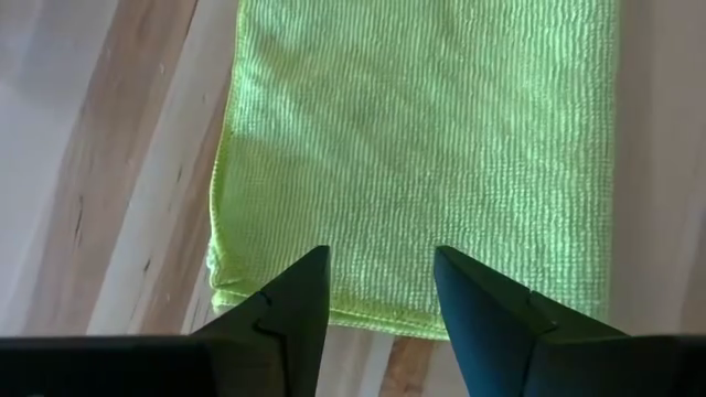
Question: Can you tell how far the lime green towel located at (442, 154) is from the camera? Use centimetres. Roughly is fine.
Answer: 14 centimetres

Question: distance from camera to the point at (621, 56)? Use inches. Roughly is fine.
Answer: 5 inches

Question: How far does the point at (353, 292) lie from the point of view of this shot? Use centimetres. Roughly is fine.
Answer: 14 centimetres

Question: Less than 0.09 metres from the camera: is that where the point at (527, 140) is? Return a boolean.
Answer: False

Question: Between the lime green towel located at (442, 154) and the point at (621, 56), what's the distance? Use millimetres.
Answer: 80 millimetres

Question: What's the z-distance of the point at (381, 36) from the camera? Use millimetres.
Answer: 152 millimetres

